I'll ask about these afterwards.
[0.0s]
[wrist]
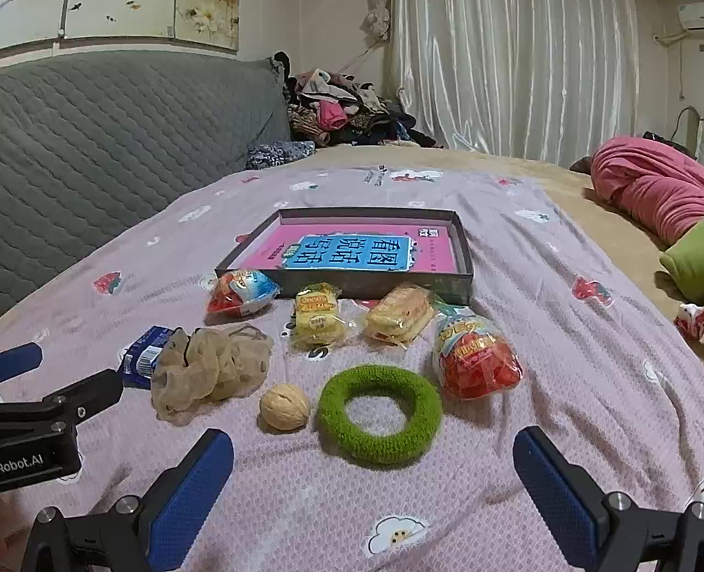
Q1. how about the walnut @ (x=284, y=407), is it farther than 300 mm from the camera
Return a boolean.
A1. False

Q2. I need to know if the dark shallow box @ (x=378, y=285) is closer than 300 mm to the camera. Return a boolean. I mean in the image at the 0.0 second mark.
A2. False

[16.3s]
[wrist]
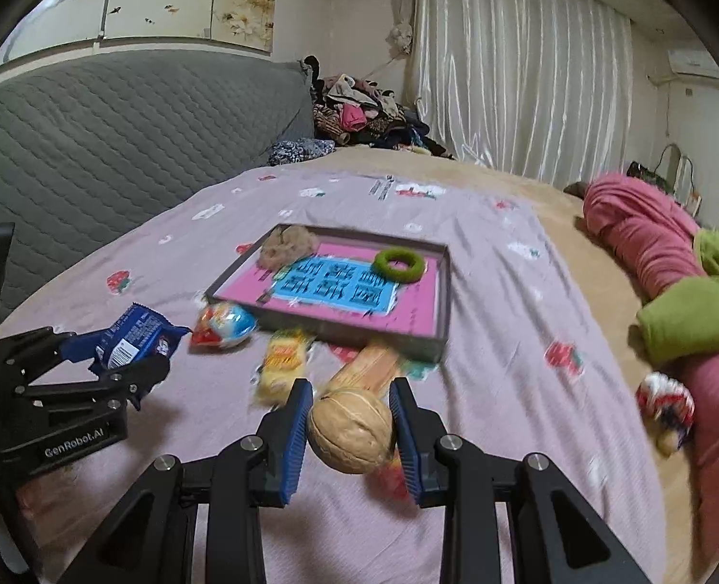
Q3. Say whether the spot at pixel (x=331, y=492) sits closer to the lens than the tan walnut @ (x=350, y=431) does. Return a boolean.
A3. False

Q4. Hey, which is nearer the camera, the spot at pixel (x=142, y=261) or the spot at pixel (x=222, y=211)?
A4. The spot at pixel (x=142, y=261)

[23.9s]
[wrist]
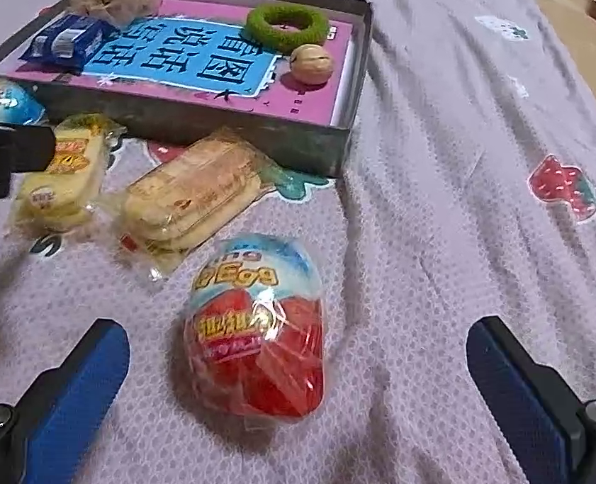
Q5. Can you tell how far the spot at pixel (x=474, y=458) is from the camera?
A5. 152 mm

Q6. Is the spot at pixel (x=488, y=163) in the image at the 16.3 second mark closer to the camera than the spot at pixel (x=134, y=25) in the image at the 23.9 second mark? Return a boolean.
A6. False

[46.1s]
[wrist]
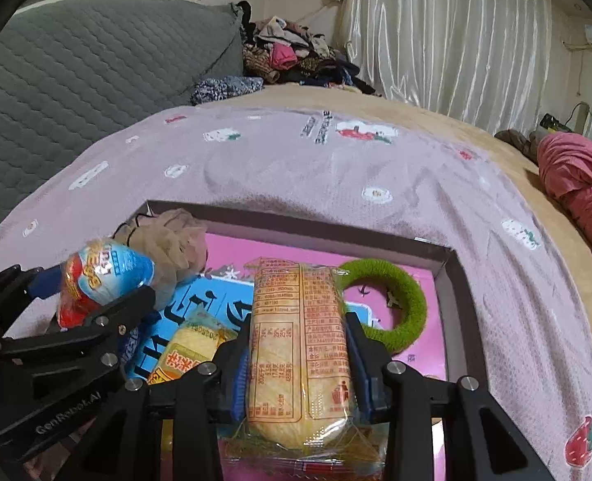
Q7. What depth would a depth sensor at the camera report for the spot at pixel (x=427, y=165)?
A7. 377 mm

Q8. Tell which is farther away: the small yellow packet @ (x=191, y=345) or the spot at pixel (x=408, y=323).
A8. The spot at pixel (x=408, y=323)

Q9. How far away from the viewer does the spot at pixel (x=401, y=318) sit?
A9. 171 mm

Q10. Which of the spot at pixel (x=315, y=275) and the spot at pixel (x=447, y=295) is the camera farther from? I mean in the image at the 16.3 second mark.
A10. The spot at pixel (x=315, y=275)

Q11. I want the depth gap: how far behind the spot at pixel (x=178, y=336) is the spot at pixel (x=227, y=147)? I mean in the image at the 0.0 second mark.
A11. 980 mm

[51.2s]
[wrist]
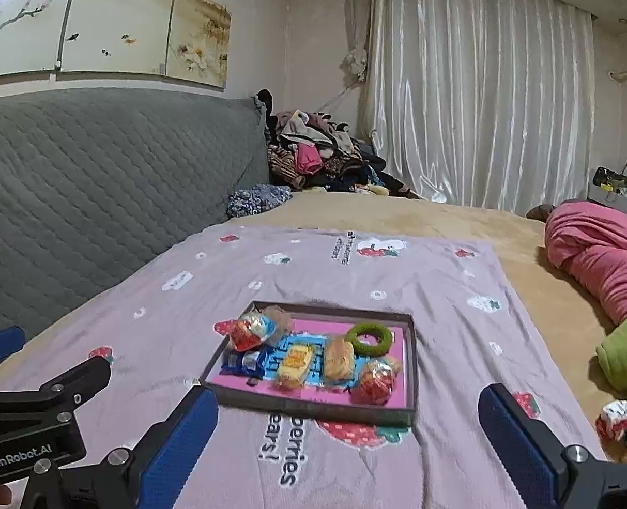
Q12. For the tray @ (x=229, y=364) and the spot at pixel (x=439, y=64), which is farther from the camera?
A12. The spot at pixel (x=439, y=64)

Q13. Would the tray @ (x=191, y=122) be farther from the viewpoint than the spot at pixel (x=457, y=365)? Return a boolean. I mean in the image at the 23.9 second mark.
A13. True

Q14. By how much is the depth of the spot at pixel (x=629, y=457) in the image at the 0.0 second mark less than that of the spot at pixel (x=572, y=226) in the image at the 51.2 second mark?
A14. 563 mm

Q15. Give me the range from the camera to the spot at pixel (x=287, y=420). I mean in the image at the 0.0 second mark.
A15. 202 mm

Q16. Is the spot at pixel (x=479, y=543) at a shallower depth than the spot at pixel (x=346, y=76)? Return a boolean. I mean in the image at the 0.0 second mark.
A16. True

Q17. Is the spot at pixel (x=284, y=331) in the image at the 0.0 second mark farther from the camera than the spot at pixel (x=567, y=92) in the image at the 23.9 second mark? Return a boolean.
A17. False

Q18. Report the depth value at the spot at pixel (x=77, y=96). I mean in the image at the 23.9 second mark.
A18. 259 mm

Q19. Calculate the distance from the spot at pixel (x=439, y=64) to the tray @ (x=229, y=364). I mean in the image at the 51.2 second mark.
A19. 2751 mm

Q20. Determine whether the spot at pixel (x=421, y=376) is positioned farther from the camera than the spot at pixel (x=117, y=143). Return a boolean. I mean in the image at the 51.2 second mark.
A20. False

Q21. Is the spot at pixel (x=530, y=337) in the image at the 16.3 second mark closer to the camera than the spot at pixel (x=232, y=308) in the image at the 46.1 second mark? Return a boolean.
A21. False

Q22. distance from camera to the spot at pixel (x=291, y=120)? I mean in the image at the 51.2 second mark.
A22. 2091 mm

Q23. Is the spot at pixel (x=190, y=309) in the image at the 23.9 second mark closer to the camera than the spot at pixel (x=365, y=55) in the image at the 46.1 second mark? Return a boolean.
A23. True

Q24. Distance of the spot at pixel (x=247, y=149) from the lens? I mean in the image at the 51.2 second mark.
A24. 1654 mm

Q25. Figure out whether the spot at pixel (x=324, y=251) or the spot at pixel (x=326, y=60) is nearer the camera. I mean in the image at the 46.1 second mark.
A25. The spot at pixel (x=324, y=251)

